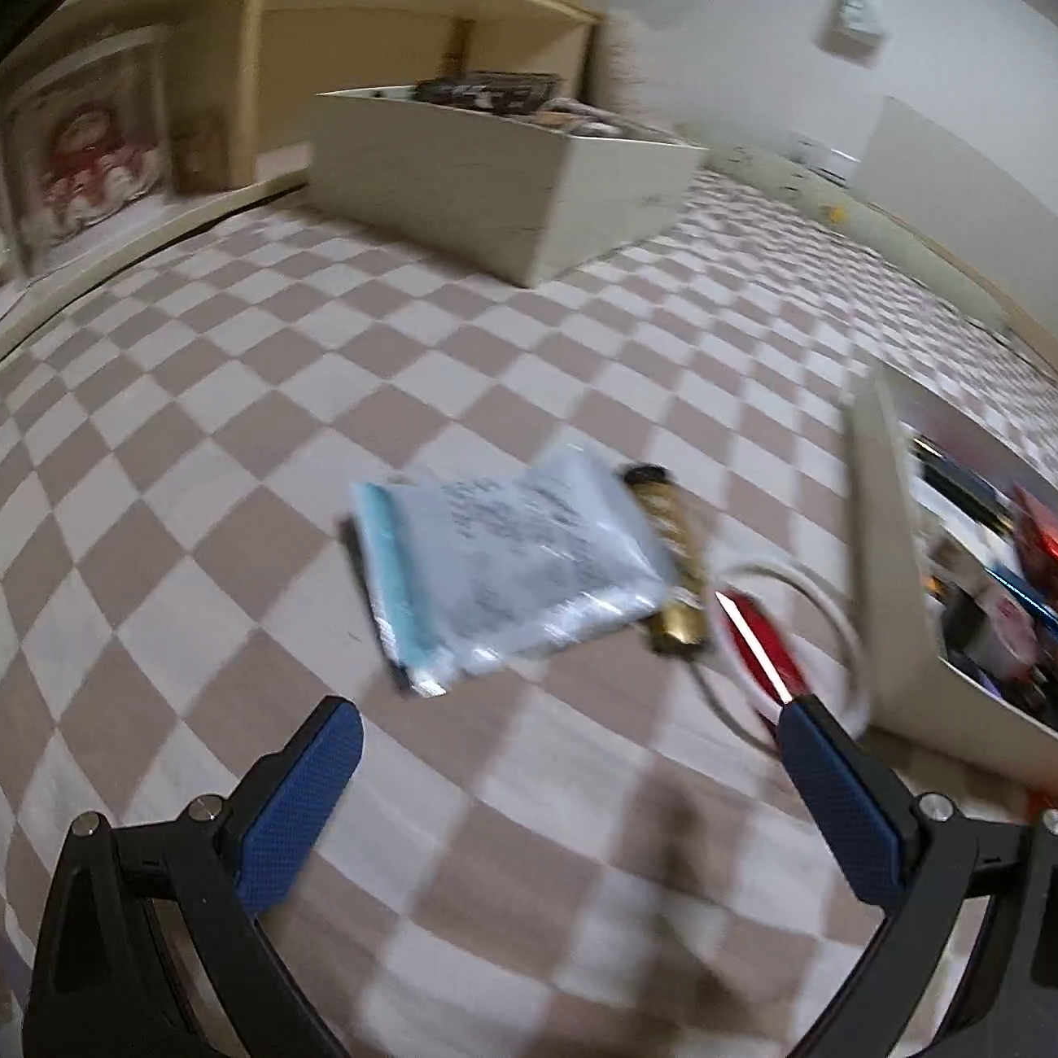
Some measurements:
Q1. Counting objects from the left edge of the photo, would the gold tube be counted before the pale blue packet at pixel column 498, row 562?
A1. No.

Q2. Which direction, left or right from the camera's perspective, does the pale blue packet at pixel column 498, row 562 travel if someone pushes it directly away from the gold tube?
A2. Left.

